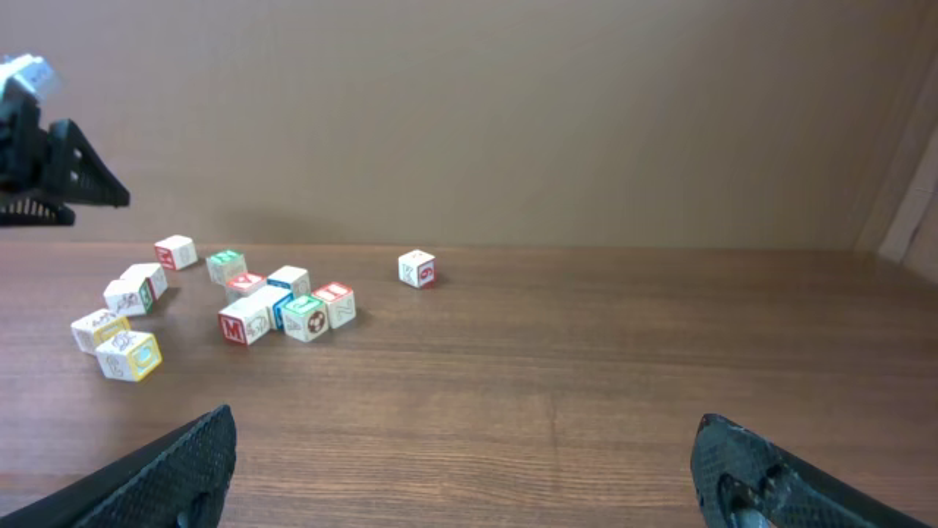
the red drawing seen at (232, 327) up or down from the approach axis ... down
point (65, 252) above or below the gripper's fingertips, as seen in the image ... above
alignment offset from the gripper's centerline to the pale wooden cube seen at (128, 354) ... left by 27cm and down by 15cm
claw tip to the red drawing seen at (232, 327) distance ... 39cm
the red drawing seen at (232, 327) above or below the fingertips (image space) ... above
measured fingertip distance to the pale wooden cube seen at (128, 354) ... 39cm
